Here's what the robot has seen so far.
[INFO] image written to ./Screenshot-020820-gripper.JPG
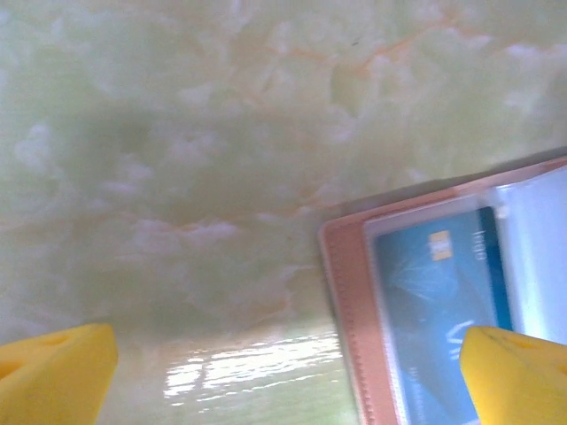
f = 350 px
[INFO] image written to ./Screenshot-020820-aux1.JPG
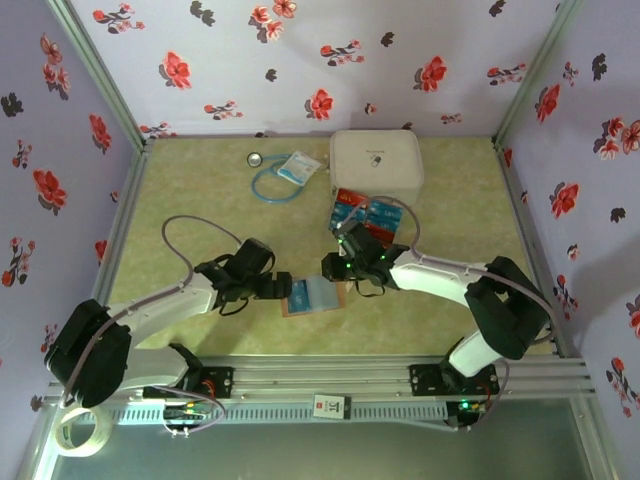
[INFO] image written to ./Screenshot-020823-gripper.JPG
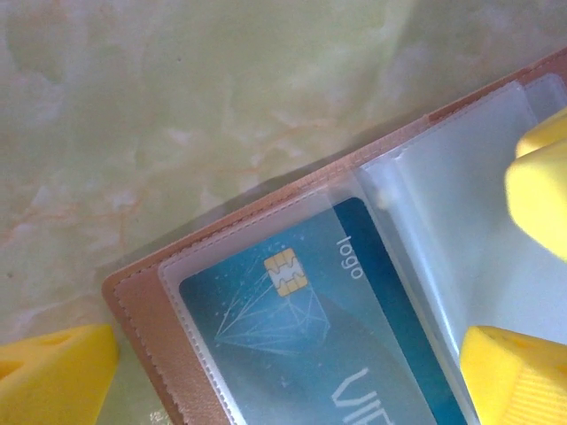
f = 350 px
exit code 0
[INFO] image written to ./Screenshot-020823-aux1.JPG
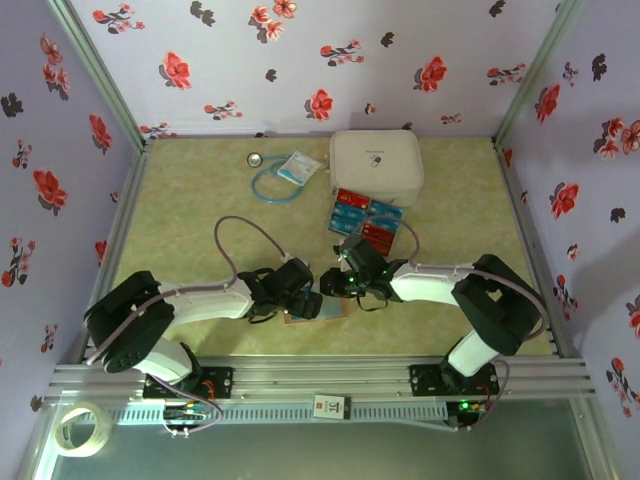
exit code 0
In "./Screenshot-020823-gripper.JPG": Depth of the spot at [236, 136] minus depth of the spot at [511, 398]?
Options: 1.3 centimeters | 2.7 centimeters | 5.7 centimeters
2.7 centimeters
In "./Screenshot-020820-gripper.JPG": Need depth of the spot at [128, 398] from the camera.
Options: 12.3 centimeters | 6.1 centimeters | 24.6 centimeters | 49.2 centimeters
12.3 centimeters
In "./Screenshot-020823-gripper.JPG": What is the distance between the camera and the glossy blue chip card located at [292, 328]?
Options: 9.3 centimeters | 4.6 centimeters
9.3 centimeters
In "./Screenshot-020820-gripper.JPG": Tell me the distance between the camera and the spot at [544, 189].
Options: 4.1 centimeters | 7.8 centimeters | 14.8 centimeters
14.8 centimeters
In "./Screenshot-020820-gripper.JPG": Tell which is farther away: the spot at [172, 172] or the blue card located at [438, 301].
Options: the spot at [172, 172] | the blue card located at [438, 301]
the blue card located at [438, 301]
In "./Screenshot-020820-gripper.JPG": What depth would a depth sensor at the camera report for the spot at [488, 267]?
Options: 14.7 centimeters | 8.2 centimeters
14.7 centimeters
